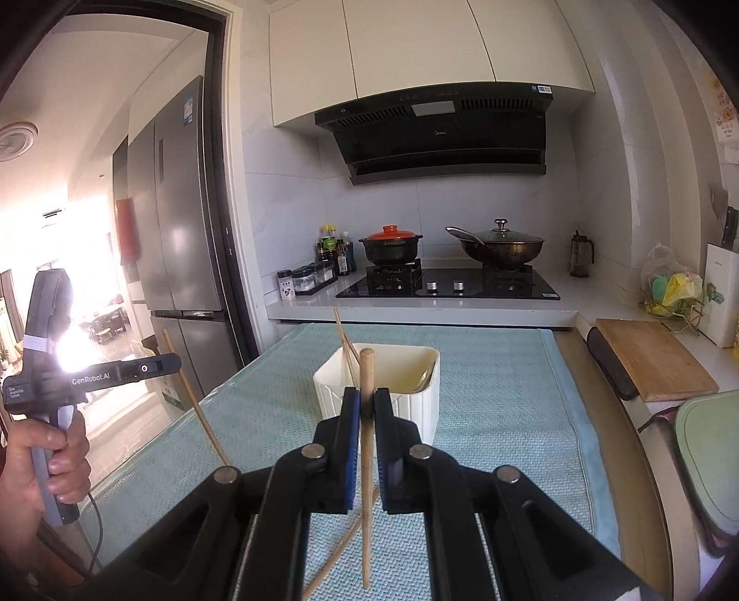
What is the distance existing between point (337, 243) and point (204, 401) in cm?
96.6

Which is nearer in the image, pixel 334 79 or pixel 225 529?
pixel 225 529

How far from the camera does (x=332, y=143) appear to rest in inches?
48.95

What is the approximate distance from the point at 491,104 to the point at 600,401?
97.9 cm

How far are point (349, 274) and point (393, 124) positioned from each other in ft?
2.332

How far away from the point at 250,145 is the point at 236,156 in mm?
94

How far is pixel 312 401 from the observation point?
21.03 inches

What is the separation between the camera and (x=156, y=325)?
4.449ft

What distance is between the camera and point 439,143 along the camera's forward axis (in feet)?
3.112

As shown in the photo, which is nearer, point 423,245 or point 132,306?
point 423,245

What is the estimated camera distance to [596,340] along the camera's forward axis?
469mm

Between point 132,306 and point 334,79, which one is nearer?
point 334,79

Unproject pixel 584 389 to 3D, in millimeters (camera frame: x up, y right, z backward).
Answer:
(-134, 424, -418)

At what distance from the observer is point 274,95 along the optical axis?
87.3cm

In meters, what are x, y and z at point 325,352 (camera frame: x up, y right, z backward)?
(-0.084, -0.101, -0.727)

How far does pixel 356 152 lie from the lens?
1.072 m

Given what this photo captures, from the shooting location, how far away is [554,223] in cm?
100.6
